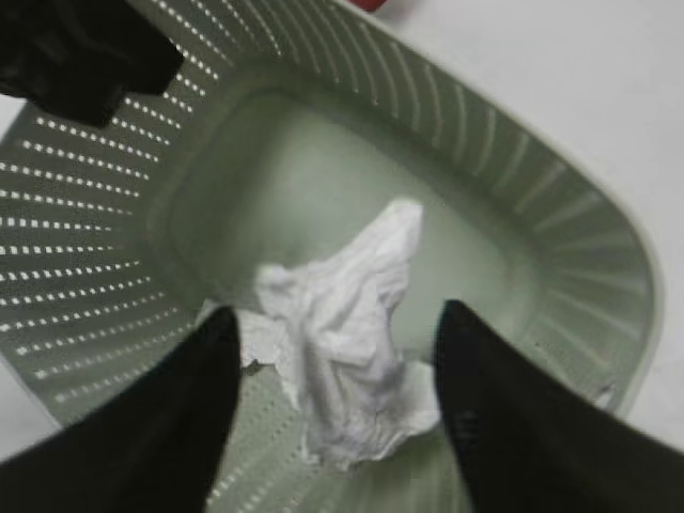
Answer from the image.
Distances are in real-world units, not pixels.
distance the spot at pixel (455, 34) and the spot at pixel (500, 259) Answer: roughly 147 mm
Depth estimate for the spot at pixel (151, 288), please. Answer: Looks like 305 mm.
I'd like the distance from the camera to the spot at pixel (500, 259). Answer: I'd say 269 mm.
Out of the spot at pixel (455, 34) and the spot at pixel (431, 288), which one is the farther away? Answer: The spot at pixel (455, 34), I'd say.
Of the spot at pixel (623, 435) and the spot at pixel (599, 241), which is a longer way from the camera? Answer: It's the spot at pixel (599, 241).
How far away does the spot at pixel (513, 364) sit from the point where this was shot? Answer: Its depth is about 91 mm.
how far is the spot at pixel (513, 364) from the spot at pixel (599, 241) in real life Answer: It comes to 131 mm.
